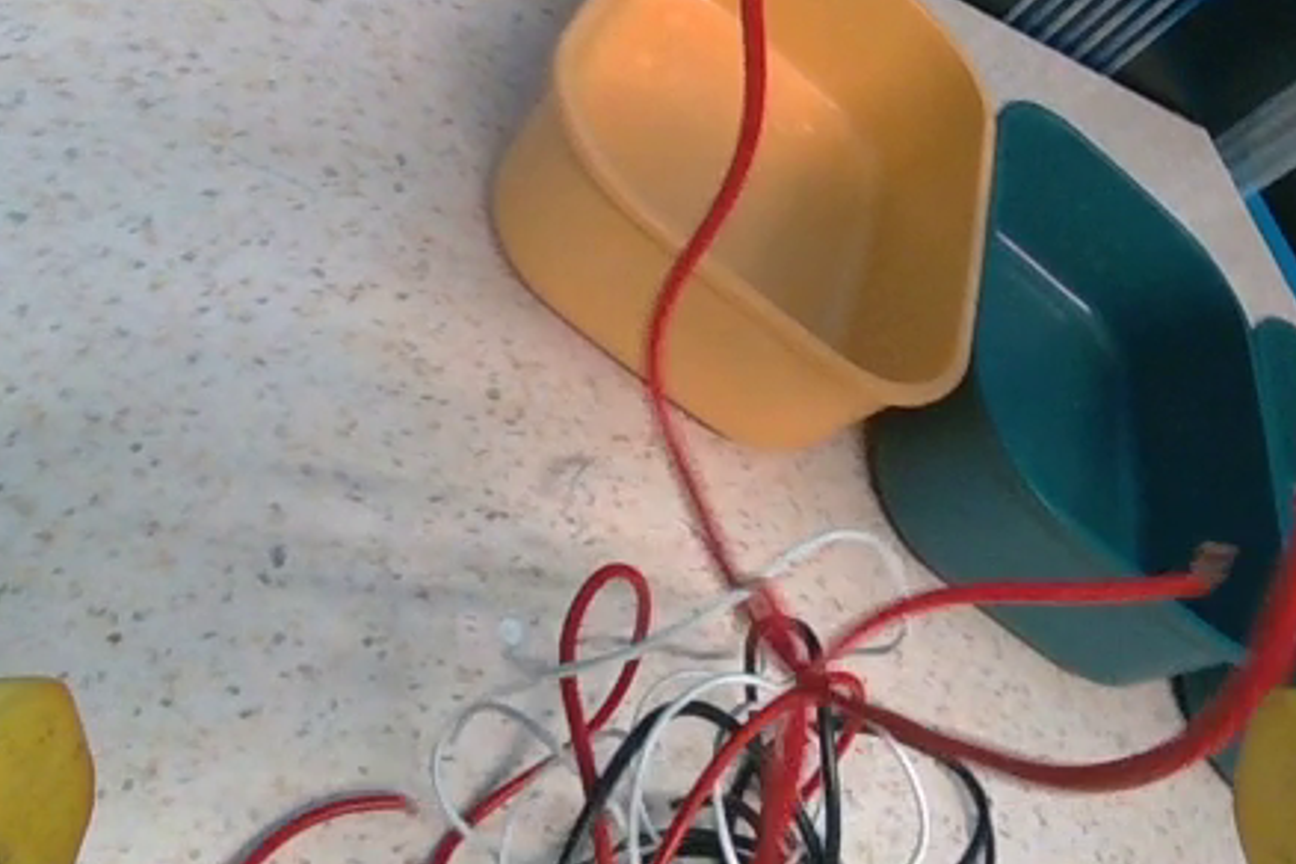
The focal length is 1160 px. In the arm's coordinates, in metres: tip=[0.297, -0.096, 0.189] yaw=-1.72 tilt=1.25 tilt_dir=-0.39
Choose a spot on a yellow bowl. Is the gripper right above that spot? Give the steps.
Yellow bowl: pixel (880, 255)
Spot straight below the gripper: below the image
Offset right in the image ≈ 0.216 m
Offset up in the image ≈ 0.293 m
Image right, in the arm's axes = (cos(yaw), sin(yaw)) = (cos(-1.72), sin(-1.72)) = (-0.149, -0.989)
Image up, in the arm's axes = (-sin(yaw), cos(yaw)) = (0.989, -0.149)
Move = offset right × image right + offset up × image up = 0.216 × (-0.149, -0.989) + 0.293 × (0.989, -0.149) = (0.258, -0.257) m
New position = tip + move = (0.297, -0.096) + (0.258, -0.257) = (0.555, -0.353) m
Distance to move = √(0.258² + (-0.257)²) = 0.364 m
Lined up (within 0.02 m)? 0.364 ≥ 0.02, so no
